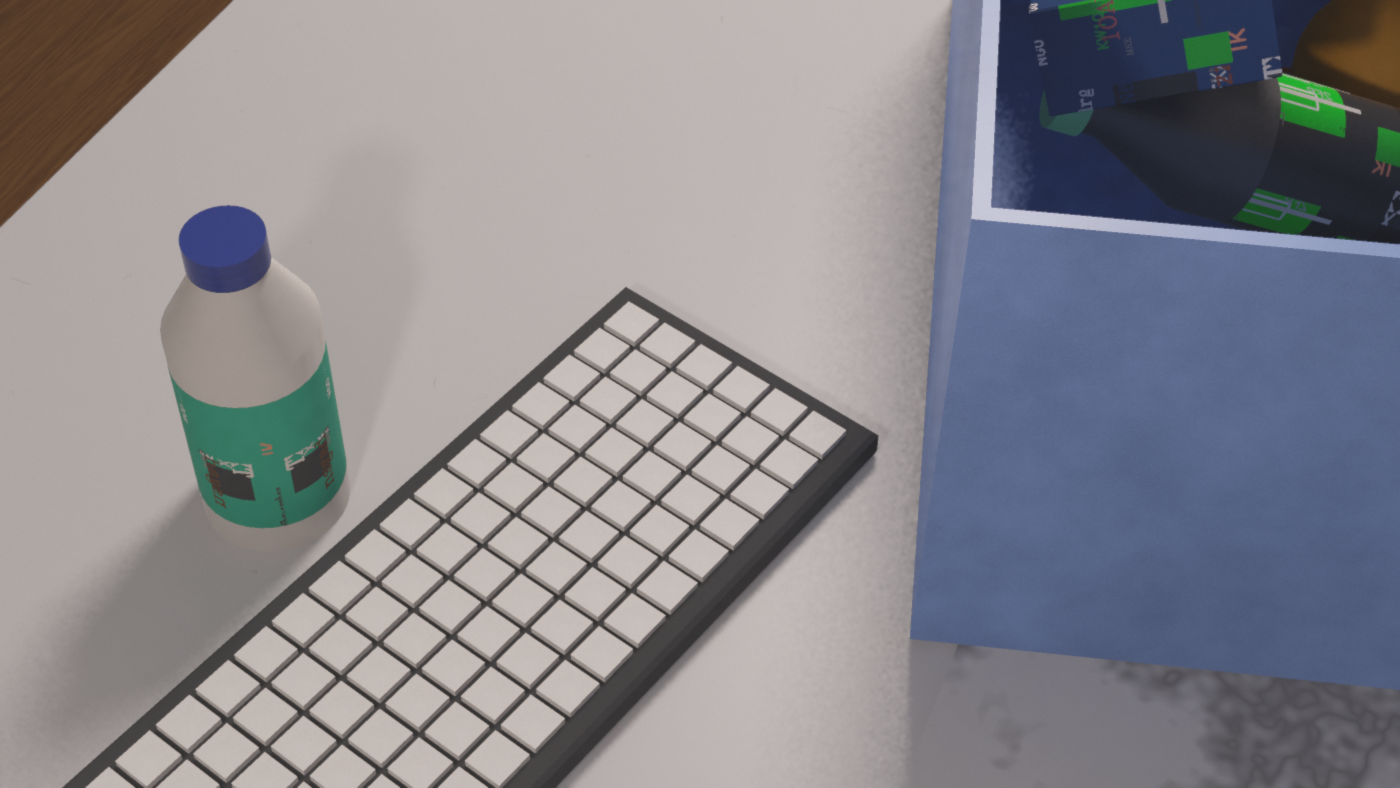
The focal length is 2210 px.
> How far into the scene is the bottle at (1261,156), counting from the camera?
34.4 inches
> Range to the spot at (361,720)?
31.0 inches
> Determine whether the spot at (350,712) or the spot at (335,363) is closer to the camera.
the spot at (350,712)
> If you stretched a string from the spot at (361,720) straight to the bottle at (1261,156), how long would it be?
16.2 inches
